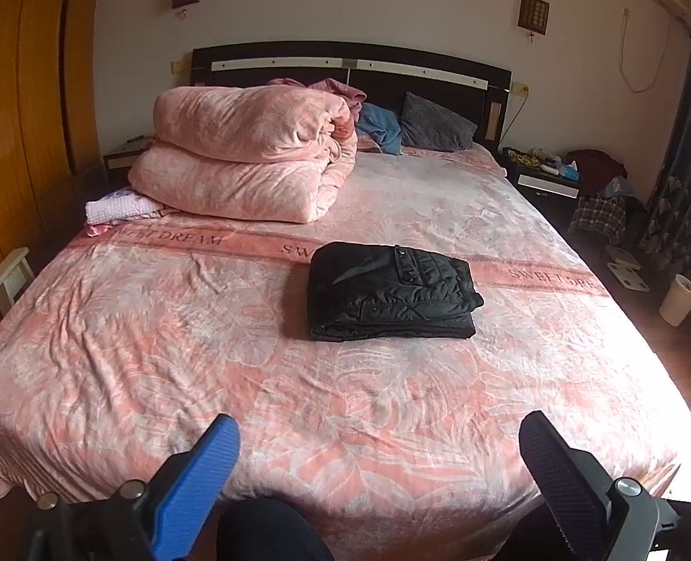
- folded pink duvet visible: yes
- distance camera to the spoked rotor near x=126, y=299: not found
- pixel of the cluttered nightstand: x=542, y=177
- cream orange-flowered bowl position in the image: not in view
